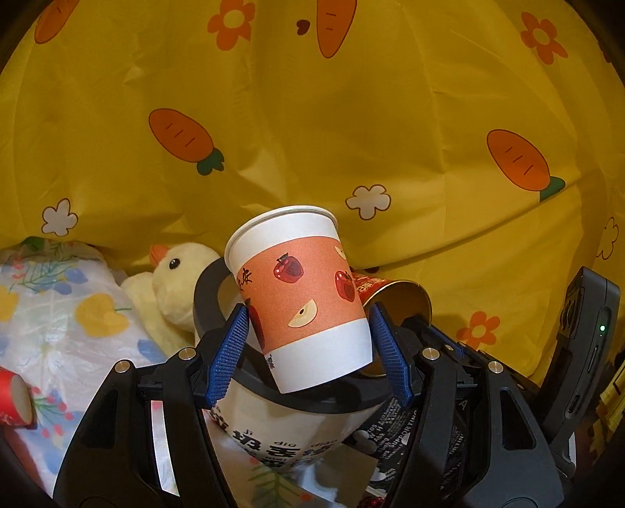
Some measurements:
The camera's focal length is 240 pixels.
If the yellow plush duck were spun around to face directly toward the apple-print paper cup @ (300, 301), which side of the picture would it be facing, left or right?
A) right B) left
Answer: A)
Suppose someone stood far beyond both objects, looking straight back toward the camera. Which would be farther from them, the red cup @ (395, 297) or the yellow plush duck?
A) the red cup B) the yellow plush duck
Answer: A)
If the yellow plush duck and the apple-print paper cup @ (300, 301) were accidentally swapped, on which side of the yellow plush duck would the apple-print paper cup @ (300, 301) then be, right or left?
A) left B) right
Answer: A)
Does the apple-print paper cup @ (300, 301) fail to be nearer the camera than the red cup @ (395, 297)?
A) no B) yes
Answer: A)
